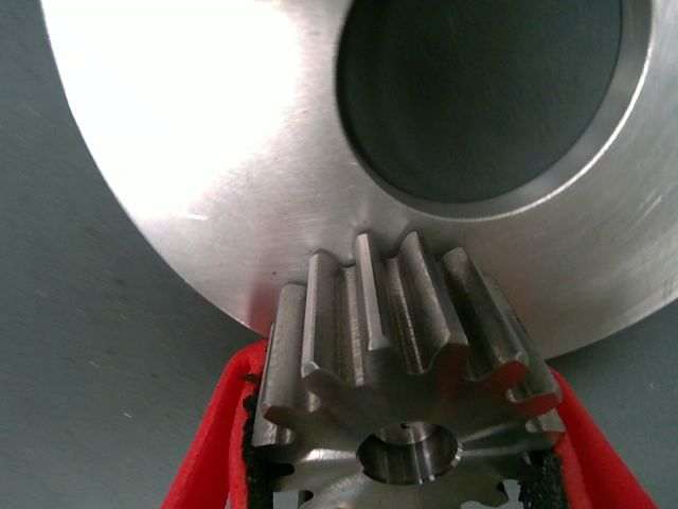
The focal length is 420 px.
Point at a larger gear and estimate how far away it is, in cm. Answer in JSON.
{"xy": [410, 397], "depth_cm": 6.2}
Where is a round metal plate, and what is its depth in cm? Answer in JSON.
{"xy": [203, 101], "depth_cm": 6.8}
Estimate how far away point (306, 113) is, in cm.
7.0
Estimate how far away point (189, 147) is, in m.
0.072
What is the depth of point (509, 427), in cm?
6.6
